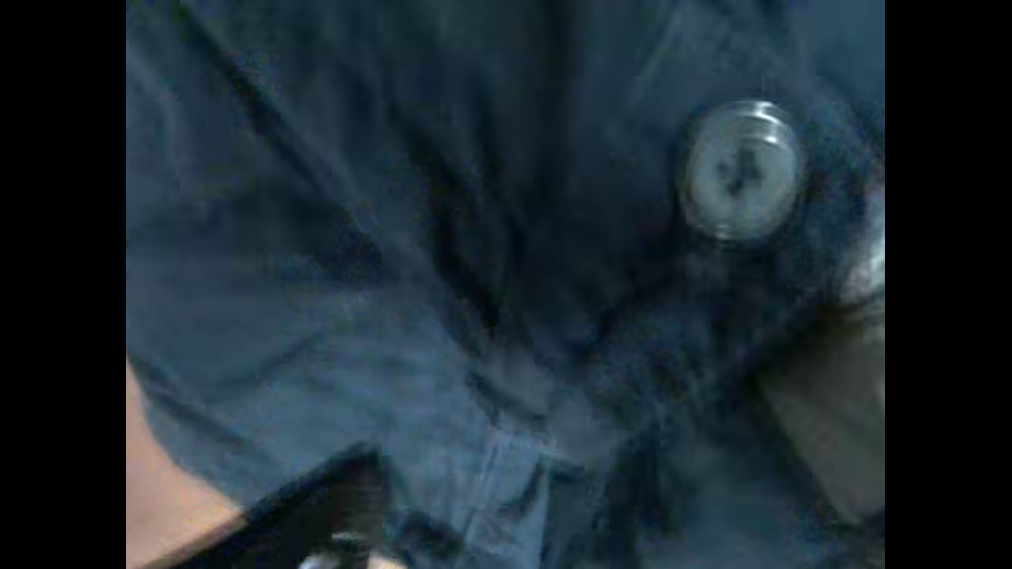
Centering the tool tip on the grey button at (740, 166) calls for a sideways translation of 3.7 cm to the right.
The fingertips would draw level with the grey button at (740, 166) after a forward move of 4.9 cm.
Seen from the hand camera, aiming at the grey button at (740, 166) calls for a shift up.
